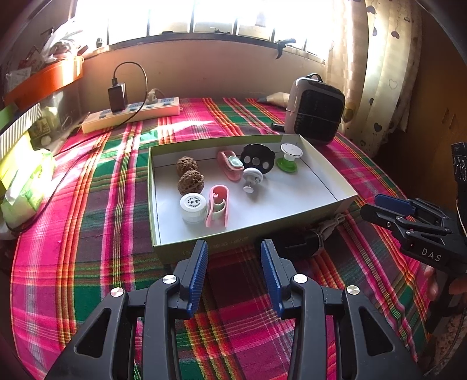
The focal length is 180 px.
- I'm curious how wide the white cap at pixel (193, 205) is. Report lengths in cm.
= 2.5
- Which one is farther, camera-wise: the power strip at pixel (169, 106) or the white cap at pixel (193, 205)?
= power strip
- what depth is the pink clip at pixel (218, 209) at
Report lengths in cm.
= 18.4
